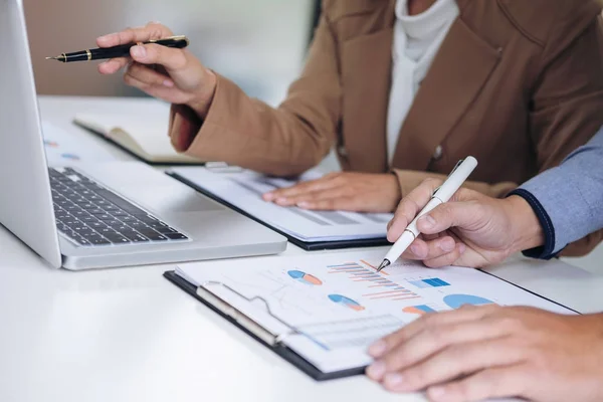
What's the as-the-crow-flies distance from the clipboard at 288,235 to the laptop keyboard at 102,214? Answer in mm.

175 mm.

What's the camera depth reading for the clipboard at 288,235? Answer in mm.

1133 mm.

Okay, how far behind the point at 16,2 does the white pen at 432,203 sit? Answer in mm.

179 mm.

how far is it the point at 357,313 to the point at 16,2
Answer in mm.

351 mm.

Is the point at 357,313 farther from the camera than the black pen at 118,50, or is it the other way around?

The black pen at 118,50.

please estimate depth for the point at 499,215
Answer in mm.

1094 mm.

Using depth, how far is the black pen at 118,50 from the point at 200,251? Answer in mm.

224 mm.

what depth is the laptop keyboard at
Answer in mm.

1095 mm.

